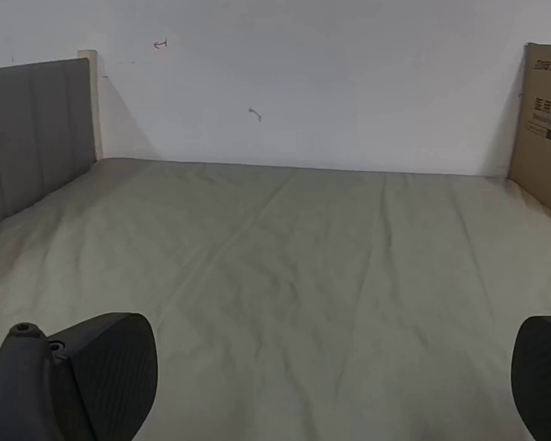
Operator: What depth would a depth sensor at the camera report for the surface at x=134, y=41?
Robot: 40.5 in
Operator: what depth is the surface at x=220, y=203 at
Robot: 34.3 in
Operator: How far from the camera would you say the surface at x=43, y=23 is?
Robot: 40.2 in
